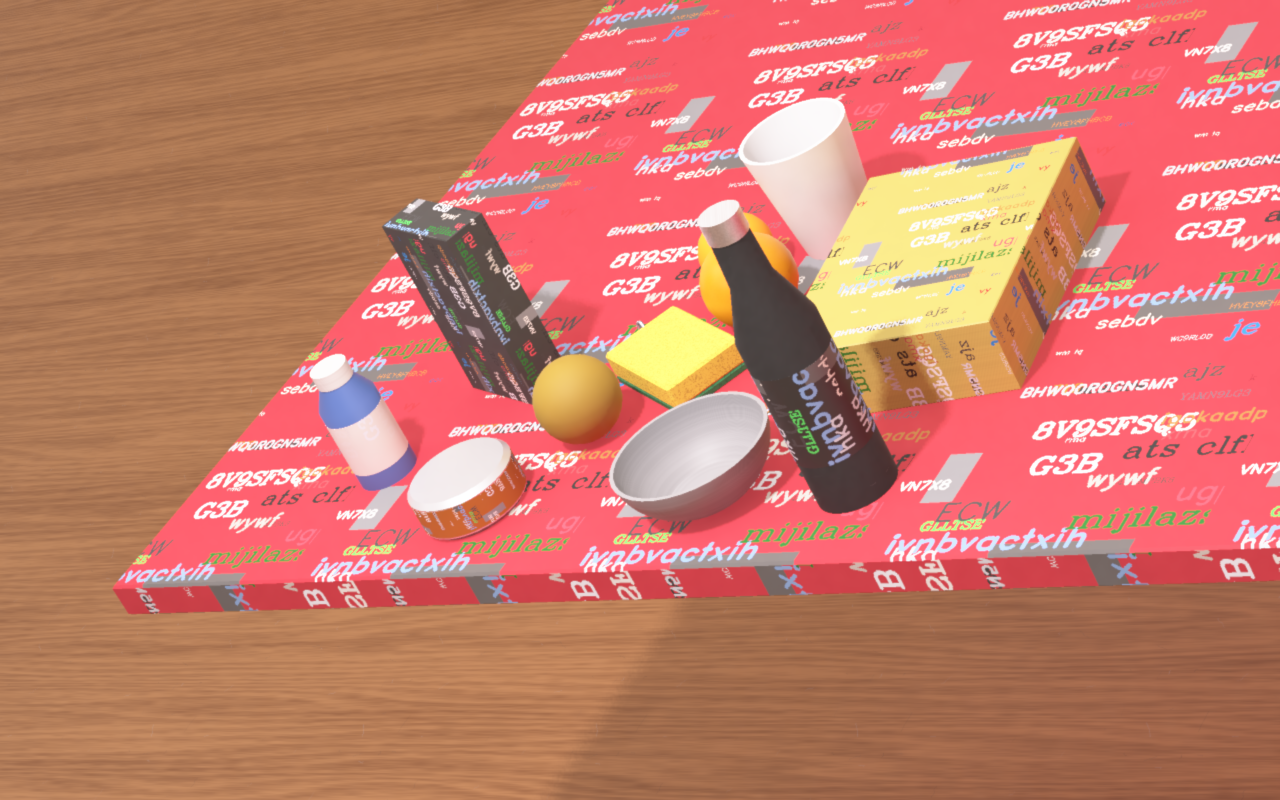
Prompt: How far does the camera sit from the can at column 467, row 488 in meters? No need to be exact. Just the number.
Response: 2.7

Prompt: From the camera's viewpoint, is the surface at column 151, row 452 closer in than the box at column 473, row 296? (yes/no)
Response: No.

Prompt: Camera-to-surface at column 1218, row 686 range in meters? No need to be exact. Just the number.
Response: 3.3

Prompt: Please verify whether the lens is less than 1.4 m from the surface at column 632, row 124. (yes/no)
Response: No.

